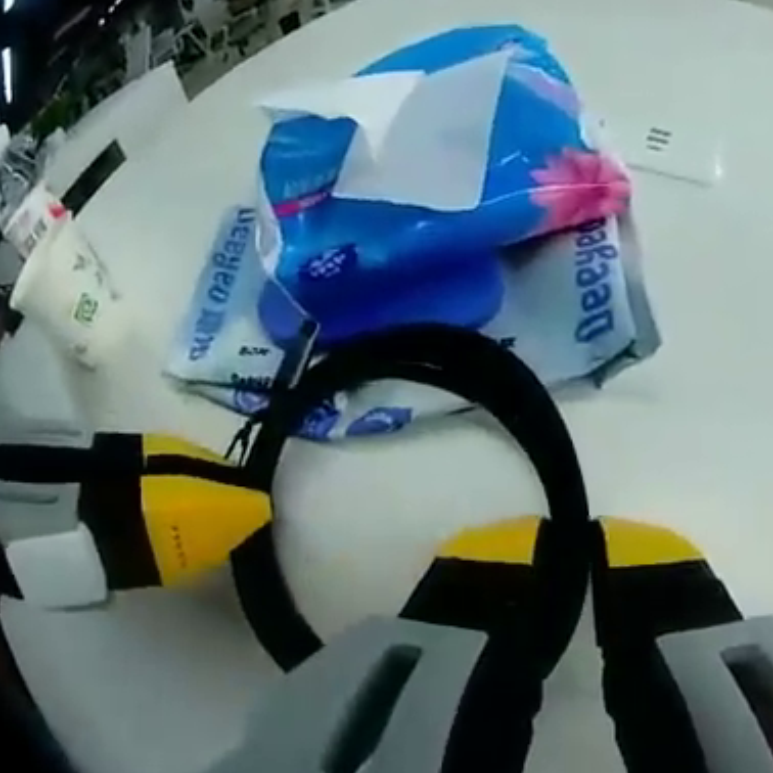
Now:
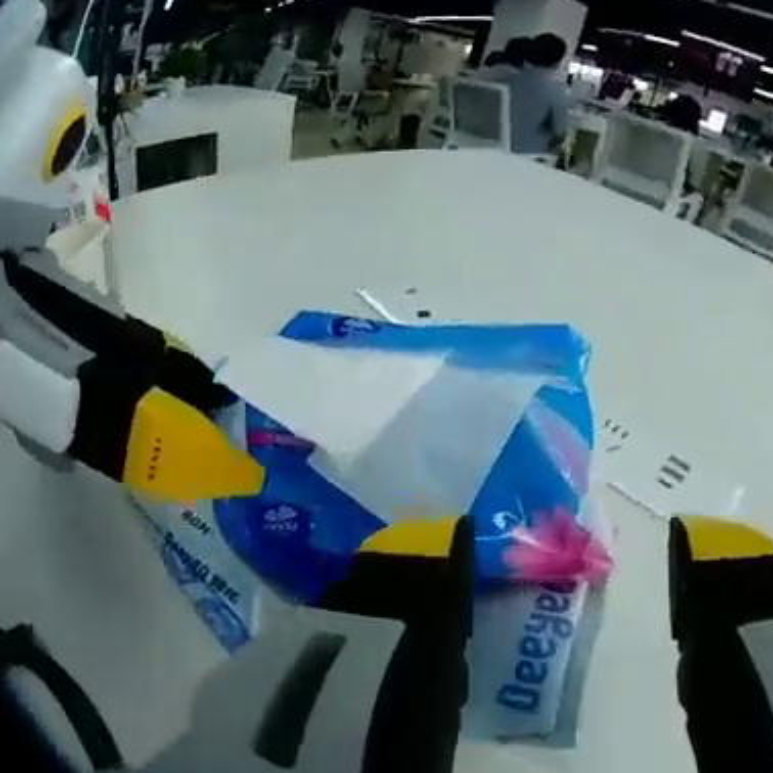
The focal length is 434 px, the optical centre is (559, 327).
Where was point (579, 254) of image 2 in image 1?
hidden
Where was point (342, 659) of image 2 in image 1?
on the gripper
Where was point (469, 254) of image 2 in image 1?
hidden
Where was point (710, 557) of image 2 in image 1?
on the gripper
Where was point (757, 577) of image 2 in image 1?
on the gripper
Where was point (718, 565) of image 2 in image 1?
on the gripper
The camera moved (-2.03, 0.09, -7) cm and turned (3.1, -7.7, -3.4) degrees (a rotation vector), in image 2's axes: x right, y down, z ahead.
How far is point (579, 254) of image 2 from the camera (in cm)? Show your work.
In image 1: hidden, so can't triangulate
Depth ≈ 28.1 cm
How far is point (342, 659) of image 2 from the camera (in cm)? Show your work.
In image 1: it moves with the camera, so can't triangulate
Depth ≈ 4.8 cm
